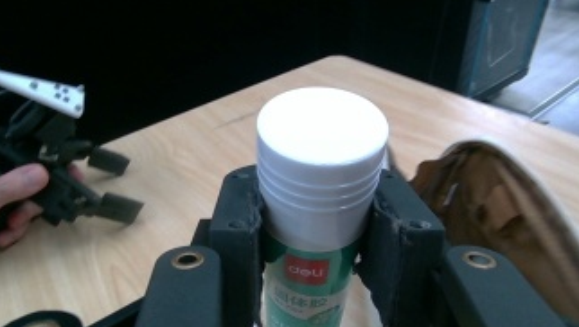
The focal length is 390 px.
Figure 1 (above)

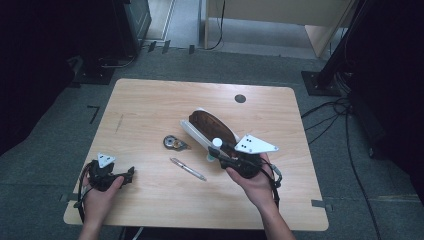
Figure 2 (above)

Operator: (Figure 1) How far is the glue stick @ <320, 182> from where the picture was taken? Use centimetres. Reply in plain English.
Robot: Estimated at 7.5 centimeters.
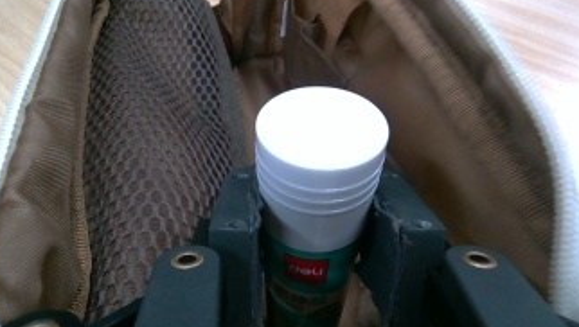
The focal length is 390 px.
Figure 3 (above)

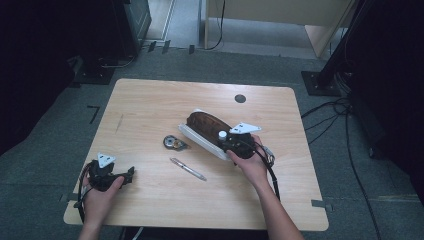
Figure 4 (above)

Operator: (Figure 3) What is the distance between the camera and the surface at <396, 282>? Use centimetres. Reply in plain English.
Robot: 7.7 centimeters.
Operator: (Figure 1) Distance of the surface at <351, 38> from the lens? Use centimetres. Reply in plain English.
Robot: Its depth is about 150.3 centimeters.
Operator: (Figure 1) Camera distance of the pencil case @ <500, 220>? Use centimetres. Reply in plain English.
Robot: I'd say 23.5 centimeters.
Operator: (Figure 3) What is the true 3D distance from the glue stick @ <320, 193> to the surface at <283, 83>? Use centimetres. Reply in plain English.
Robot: 16.1 centimeters or so.
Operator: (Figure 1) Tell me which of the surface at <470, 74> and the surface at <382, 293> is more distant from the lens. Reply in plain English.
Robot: The surface at <470, 74>, I'd say.
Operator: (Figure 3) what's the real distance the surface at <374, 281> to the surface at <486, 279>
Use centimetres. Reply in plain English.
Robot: I'd say 2.6 centimeters.
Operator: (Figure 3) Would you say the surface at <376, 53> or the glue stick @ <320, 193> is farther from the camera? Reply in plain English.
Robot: The surface at <376, 53>, it's more distant.
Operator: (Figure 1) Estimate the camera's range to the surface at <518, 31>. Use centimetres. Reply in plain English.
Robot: Roughly 167.0 centimeters from the viewpoint.
